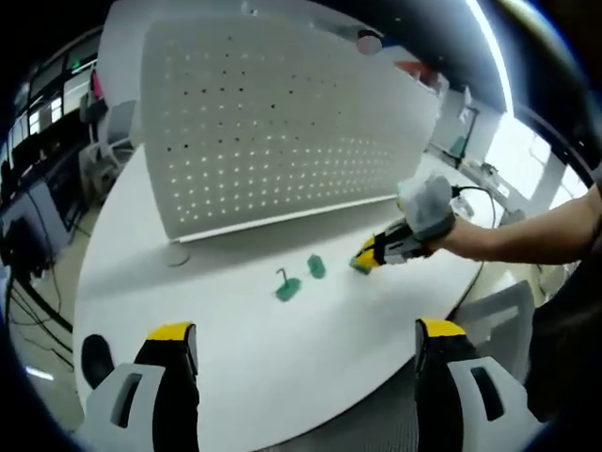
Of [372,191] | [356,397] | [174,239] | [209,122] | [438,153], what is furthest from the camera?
[438,153]

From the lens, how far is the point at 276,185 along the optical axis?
361 millimetres

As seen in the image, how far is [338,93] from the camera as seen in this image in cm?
28.5

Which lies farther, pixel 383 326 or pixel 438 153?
pixel 438 153

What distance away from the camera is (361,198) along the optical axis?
0.53 meters

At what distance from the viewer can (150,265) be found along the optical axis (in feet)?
0.90

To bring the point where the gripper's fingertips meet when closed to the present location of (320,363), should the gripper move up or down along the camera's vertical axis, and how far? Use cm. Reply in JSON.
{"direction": "down", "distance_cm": 12.3}

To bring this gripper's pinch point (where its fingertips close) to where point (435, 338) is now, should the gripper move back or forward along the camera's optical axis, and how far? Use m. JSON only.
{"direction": "back", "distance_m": 0.052}

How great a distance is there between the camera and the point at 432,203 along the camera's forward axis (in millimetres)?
195

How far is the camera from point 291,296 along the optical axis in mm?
293

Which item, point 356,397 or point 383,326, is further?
point 383,326

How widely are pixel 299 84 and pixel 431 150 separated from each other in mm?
2185

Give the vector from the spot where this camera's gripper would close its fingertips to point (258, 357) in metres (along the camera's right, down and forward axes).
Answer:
(-0.056, 0.111, 0.089)

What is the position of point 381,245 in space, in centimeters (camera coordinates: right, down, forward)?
(12.3, 2.4, 30.1)

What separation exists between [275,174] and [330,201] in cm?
17.4

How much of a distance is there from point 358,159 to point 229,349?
43.6cm

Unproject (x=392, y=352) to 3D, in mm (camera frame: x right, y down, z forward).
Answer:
(133, 183, 237)

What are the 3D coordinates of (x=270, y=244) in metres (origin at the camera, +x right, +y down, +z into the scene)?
(-0.062, 0.026, 0.368)

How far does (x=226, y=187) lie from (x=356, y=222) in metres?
0.30

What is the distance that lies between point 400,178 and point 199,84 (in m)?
0.58

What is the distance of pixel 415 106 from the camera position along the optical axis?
0.39 metres

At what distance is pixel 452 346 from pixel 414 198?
18.3cm

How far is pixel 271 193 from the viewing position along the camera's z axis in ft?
1.20

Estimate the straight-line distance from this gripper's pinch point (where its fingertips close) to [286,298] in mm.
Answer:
171

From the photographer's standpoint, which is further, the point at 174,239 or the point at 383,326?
the point at 174,239

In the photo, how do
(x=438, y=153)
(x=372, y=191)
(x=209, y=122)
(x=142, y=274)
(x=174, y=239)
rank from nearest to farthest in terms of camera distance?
(x=209, y=122)
(x=142, y=274)
(x=174, y=239)
(x=372, y=191)
(x=438, y=153)

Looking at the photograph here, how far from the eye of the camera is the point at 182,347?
0.07 metres
